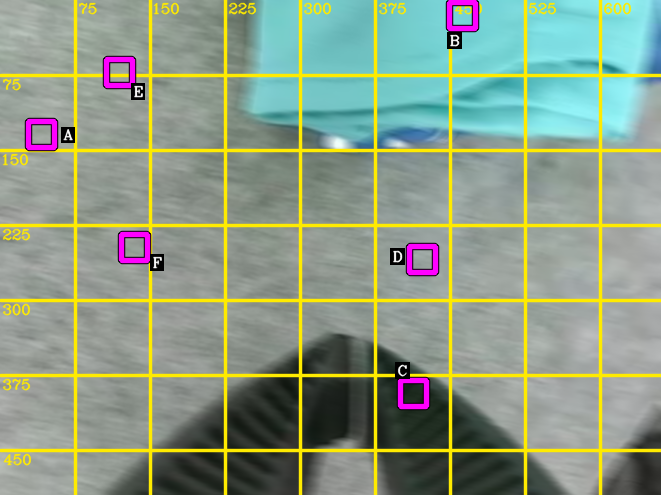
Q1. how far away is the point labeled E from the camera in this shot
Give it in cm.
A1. 28.4cm

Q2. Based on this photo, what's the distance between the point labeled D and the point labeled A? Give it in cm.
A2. 15.8cm

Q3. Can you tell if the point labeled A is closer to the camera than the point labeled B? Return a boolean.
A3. false

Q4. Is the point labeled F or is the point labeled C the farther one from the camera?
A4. the point labeled F

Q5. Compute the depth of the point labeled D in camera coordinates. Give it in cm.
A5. 28.3cm

